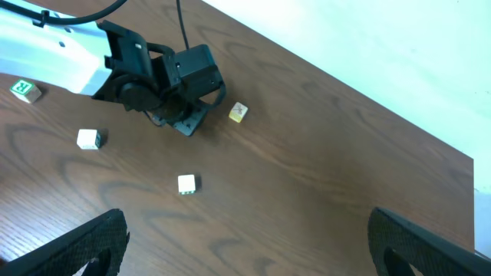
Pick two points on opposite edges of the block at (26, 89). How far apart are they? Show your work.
Physical size ≈ 3.5 cm
Edge pixels: (19, 97), (32, 84)
Size in pixels = sqrt((32 - 19)^2 + (97 - 84)^2) = 18 px
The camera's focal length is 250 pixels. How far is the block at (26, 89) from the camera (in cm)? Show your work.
Depth = focal length * physical size / size in pixels = 250 * 3.5 / 18 = 48.6 cm
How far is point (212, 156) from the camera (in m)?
0.541
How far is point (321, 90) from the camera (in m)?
0.699
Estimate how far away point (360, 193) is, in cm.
59.0
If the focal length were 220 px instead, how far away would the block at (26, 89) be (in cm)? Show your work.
Depth = focal length * physical size / size in pixels = 220 * 3.5 / 18 = 42.8 cm
